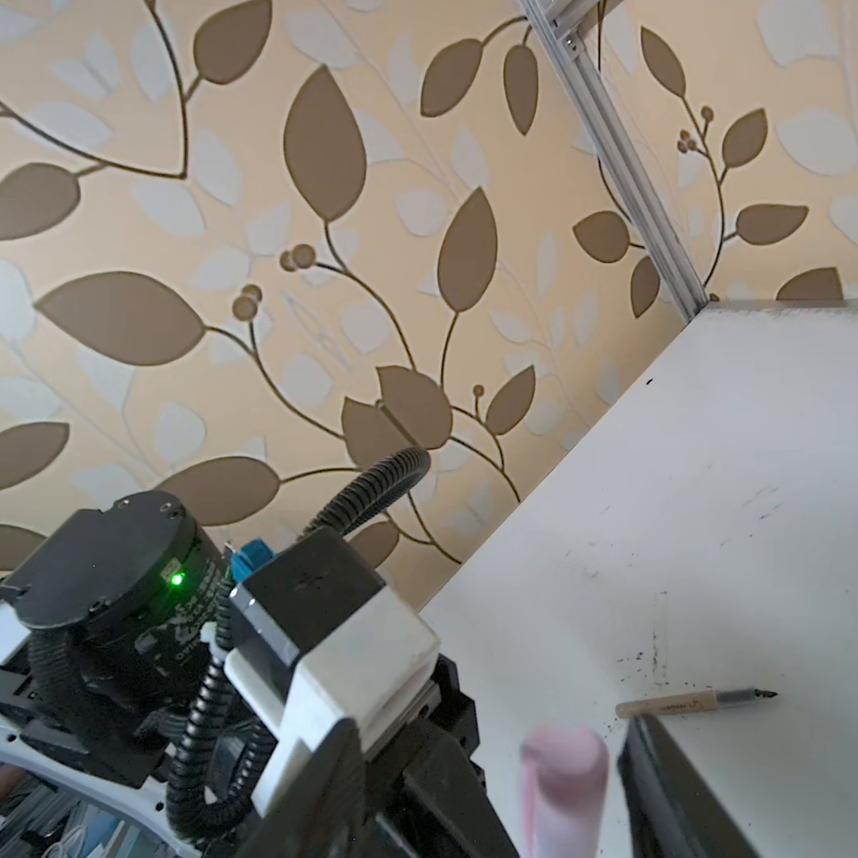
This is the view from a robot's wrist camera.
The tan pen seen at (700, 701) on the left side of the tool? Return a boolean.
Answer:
False
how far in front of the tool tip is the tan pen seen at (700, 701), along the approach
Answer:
Approx. 20.7 centimeters.
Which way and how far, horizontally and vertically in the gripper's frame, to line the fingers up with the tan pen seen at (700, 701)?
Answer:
15.4 centimeters right; 25.0 centimeters down.
